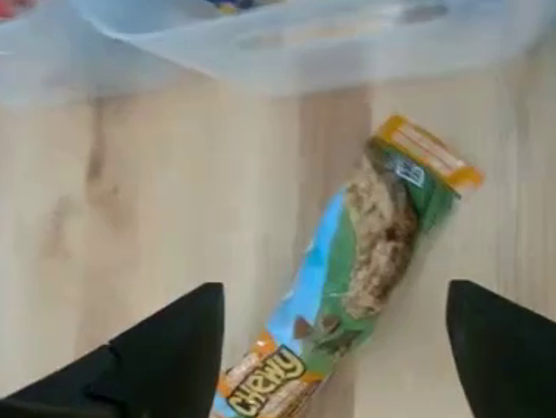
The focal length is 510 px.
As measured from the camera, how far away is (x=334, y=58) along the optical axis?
190 mm

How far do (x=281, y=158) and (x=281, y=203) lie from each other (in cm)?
1.9

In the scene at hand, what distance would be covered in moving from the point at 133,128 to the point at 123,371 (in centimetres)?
18.5

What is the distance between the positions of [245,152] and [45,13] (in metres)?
0.090

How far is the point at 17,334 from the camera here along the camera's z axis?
254 millimetres

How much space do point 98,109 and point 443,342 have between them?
0.609 ft

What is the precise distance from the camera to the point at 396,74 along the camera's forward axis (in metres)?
0.194

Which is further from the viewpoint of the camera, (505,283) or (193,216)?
(193,216)

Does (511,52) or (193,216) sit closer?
(511,52)

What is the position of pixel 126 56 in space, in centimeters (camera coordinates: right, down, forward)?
(-6.0, -6.1, 20.5)

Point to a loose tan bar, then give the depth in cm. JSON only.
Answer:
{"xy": [340, 290], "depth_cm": 16.8}

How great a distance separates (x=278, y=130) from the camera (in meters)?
0.211

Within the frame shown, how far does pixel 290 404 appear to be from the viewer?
0.178 m

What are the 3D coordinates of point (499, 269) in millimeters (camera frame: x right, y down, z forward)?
(77, 21, 173)

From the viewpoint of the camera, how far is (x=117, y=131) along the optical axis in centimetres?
24.0

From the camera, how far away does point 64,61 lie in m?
0.192

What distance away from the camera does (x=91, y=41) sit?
17.8 centimetres
